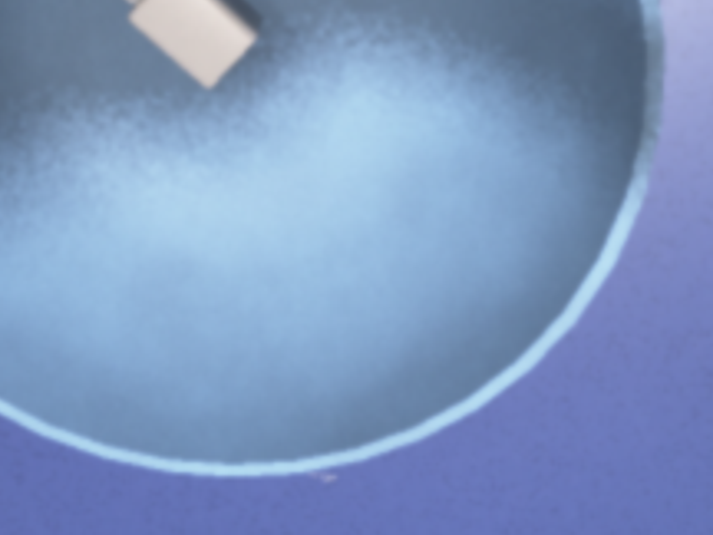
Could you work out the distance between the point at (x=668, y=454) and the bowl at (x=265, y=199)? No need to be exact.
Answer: 130 millimeters
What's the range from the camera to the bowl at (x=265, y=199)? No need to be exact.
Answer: 272 millimeters
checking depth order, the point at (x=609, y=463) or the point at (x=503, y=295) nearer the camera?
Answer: The point at (x=503, y=295)
